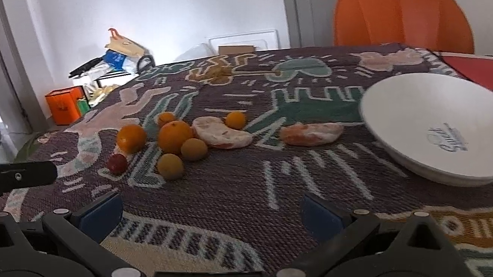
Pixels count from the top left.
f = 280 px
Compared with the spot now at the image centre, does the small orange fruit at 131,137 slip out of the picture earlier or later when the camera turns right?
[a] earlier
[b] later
a

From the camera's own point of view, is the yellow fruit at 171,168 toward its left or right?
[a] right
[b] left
b

